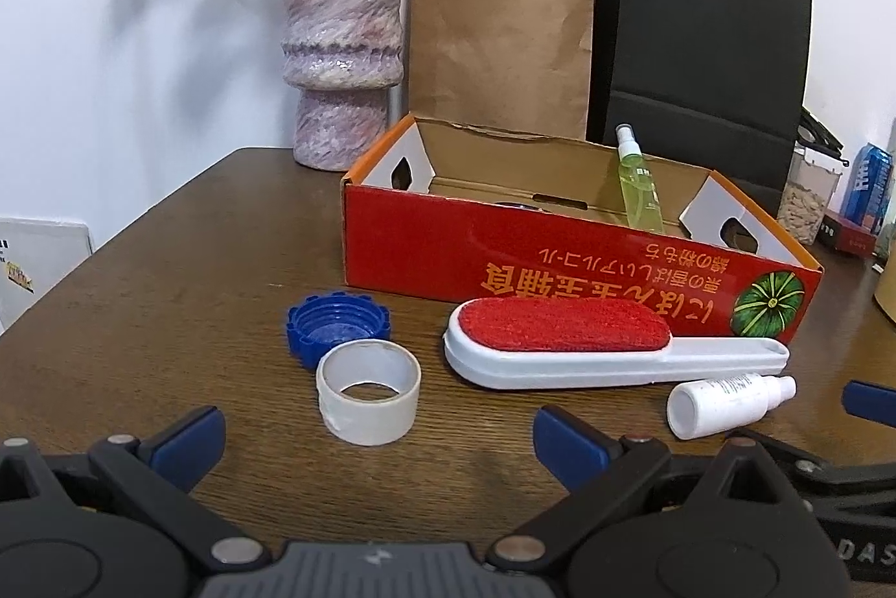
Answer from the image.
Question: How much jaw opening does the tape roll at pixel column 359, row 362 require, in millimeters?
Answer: 42

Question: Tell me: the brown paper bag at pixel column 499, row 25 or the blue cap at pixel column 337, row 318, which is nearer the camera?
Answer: blue cap

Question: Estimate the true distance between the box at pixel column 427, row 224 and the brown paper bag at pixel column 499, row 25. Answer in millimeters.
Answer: 321

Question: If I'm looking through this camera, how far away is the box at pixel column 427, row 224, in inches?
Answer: 10.9

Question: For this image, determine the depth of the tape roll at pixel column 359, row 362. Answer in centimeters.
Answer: 22.9

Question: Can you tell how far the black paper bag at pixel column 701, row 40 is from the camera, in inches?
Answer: 14.7

